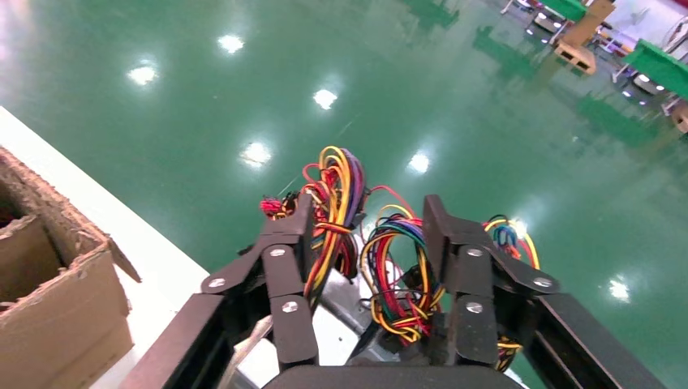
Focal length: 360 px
<question>Range to pixel <126, 32> (feet)?</question>
<answer>Estimated at 6.5 ft.</answer>
<question>Pixel <233, 234> is how far from the camera (feet)?</question>
<answer>Approximately 4.7 ft.</answer>
<question>9.1 ft — is pixel <246, 165> closer than that to the camera? Return a boolean.</question>
<answer>true</answer>
<question>What distance is pixel <122, 160> from the camera at (feet)?</question>
<answer>4.8 ft.</answer>
<question>Pixel <486, 28> and pixel <215, 58>: which is further from the camera?</question>
<answer>Probably pixel <486, 28>.</answer>
<question>Estimate the distance that separates pixel <233, 234> and pixel <215, 58>. I need it in feet.</question>
<answer>Straight line: 4.0 ft.</answer>
